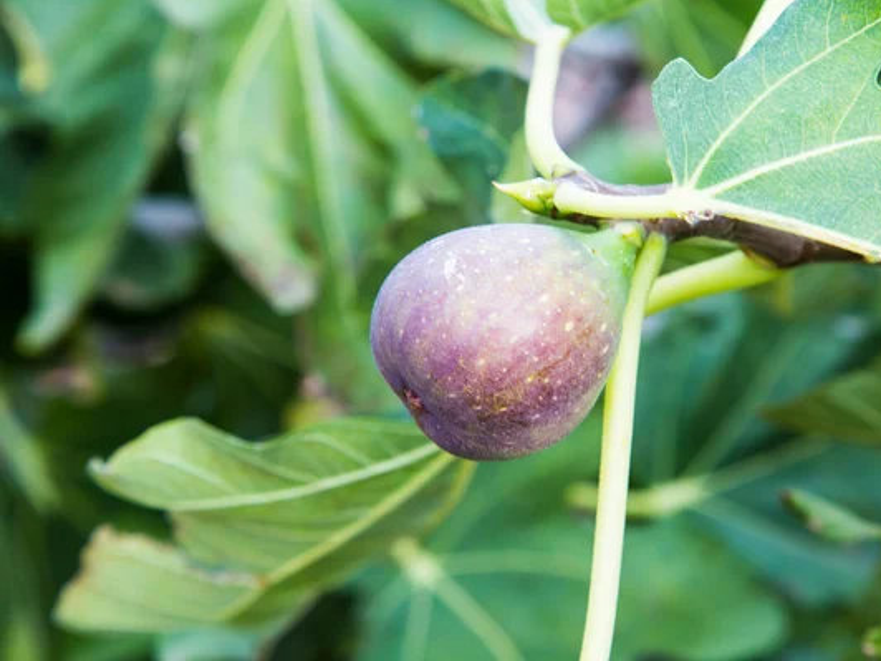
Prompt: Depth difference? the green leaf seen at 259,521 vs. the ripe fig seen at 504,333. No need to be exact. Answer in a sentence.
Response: The green leaf seen at 259,521 is 0.09 m farther back.

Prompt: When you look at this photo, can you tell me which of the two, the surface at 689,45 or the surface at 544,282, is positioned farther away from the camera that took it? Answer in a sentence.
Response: The surface at 689,45 is further away.

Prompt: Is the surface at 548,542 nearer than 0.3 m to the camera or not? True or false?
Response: False.

